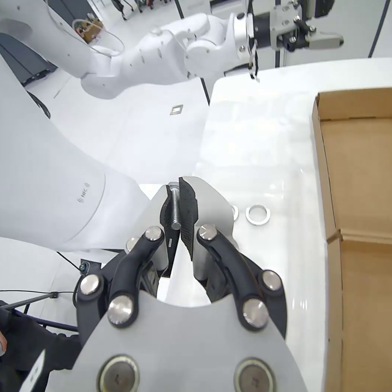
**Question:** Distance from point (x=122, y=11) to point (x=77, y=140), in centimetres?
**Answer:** 298

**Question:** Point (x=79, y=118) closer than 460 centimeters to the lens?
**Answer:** Yes

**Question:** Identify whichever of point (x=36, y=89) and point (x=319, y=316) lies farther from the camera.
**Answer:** point (x=36, y=89)

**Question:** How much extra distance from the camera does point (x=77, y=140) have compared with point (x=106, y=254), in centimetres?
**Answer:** 172

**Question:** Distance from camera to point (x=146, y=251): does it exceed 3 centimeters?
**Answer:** Yes

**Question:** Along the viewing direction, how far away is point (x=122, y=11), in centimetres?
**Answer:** 303

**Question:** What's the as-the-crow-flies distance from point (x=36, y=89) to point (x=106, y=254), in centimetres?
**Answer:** 484

